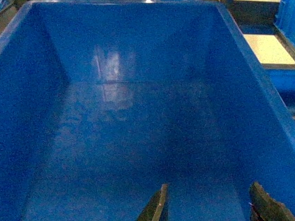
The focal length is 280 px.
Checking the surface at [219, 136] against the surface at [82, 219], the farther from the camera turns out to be the surface at [219, 136].
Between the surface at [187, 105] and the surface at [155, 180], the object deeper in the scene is the surface at [187, 105].
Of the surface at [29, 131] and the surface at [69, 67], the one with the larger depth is the surface at [69, 67].
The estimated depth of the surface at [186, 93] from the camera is 60 centimeters.
